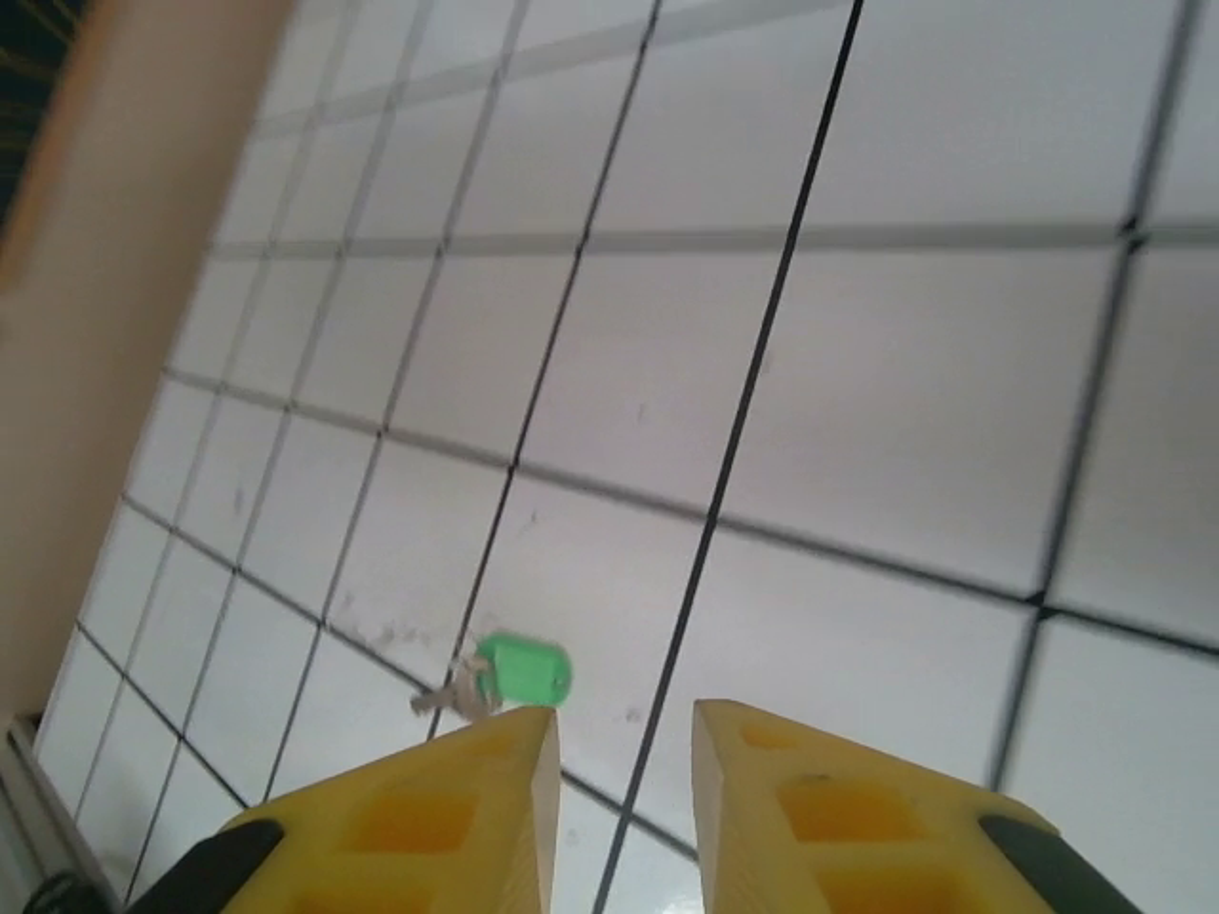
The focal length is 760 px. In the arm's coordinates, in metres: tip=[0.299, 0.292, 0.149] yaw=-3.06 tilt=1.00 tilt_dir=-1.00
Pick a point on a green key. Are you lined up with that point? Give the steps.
Green key: at (519, 671)
Going straight down, the gripper lands at: (940, 745)
Error right in the picture ~ -0.147 m
Error up in the picture ~ 0.031 m
Picture right, in the arm's axes = (cos(yaw), sin(yaw)) = (cos(-3.06), sin(-3.06)) = (-0.997, -0.082)
Picture up, in the arm's axes = (-sin(yaw), cos(yaw)) = (0.082, -0.997)
Move = error right * picture right + error up * picture up = -0.147 * (-0.997, -0.082) + 0.031 * (0.082, -0.997) = (0.149, -0.019) m
Goal = tip + move = (0.299, 0.292) + (0.149, -0.019) = (0.448, 0.273) m
Length of the move = sqrt(0.149**2 + (-0.019)**2) = 0.150 m
Lined up (within 0.02 m)? 0.150 >= 0.02, so no
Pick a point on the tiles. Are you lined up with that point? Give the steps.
Tiles: at (915, 476)
Going straight down, the gripper lands at: (940, 745)
Error right in the picture ~ 0.006 m, after correcting for the viewing angle (in raw pixels, the point is left of the landing spot)
Error up in the picture ~ 0.073 m
Picture right, in the arm's axes = (cos(yaw), sin(yaw)) = (cos(-3.06), sin(-3.06)) = (-0.997, -0.082)
Picture up, in the arm's axes = (-sin(yaw), cos(yaw)) = (0.082, -0.997)
Move = error right * picture right + error up * picture up = 0.006 * (-0.997, -0.082) + 0.073 * (0.082, -0.997) = (0.000, -0.073) m
Goal = tip + move = (0.299, 0.292) + (0.000, -0.073) = (0.299, 0.219) m
Length of the move = sqrt(0.000**2 + (-0.073)**2) = 0.073 m
Lined up (within 0.02 m)? 0.073 >= 0.02, so no
